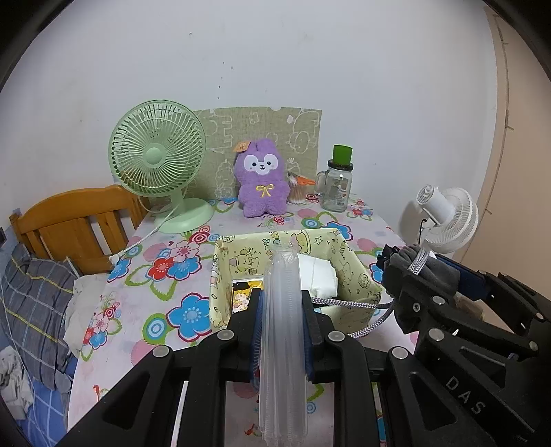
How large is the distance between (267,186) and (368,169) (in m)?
0.396

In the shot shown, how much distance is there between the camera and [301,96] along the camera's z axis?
50.6 cm

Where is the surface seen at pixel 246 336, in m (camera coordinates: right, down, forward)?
(-0.013, 0.038, 0.078)

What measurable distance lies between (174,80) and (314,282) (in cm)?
61.6

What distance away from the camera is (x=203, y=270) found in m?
0.387

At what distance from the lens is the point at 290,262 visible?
11.8cm

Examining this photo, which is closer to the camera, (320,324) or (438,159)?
(320,324)

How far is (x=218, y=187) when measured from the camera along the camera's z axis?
24.79 inches

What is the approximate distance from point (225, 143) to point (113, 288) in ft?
1.570

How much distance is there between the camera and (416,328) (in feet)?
0.334

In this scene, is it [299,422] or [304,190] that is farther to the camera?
[304,190]

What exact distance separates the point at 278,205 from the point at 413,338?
1.432 ft

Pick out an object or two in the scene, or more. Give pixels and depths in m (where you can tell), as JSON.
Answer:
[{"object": "wooden bed headboard", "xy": [69, 227]}, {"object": "green cap", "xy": [342, 154], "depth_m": 0.503}, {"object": "green desk fan", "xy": [157, 155], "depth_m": 0.333}, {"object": "yellow cartoon-print box", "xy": [358, 272], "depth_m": 0.265}, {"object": "floral tablecloth", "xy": [165, 303], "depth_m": 0.315}, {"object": "purple plush toy", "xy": [262, 177], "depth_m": 0.520}]

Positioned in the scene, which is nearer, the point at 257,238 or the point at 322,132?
the point at 257,238

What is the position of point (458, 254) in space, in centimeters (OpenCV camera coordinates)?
(116.7, 8.8, 99.5)

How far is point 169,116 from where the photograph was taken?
31.2 centimetres

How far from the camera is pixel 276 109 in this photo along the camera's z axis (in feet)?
1.706

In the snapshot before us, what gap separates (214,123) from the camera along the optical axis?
0.514m
